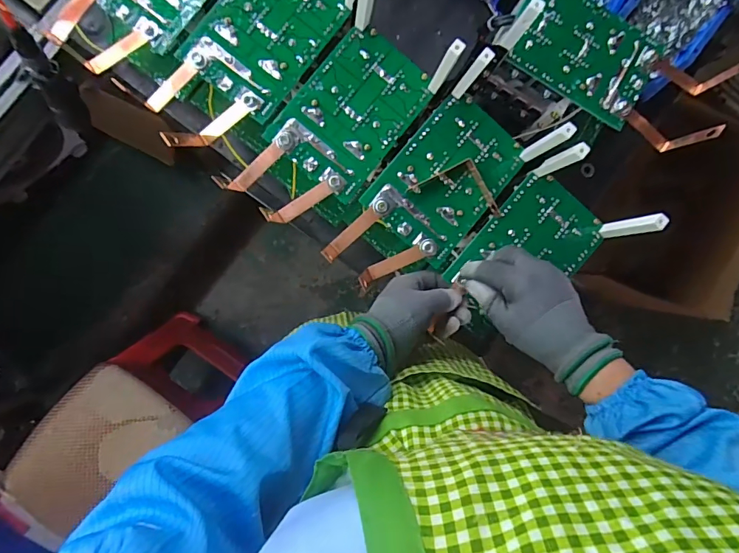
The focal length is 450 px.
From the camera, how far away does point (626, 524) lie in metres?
0.178

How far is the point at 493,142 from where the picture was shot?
48.7 centimetres

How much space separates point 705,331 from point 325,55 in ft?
4.834

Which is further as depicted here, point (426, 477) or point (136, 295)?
point (136, 295)

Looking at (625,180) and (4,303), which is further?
(4,303)

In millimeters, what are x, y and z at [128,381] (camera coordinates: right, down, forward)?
(-429, 187, 794)

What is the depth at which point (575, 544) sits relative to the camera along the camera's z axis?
17.1 cm

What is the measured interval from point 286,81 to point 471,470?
411 mm

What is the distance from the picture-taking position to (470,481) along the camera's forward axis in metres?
0.204

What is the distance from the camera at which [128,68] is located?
1.860 ft

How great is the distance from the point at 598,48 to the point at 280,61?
34.9cm

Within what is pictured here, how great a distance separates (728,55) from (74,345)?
1670mm

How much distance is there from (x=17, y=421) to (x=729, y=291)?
1.842 metres

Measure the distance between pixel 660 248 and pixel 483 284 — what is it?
971mm

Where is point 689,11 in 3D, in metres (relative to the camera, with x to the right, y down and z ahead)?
(0.409, -0.340, 0.575)

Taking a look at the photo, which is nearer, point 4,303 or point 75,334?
point 4,303

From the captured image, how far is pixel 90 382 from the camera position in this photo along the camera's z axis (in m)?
0.786

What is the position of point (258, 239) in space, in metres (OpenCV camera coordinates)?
(-0.317, -0.106, 1.271)

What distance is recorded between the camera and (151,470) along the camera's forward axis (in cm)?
28.3

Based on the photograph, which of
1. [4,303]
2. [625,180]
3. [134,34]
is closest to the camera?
[134,34]

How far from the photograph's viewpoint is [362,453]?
23.4 cm

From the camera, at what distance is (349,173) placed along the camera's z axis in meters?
0.472

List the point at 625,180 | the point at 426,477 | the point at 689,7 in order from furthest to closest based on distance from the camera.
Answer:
1. the point at 625,180
2. the point at 689,7
3. the point at 426,477
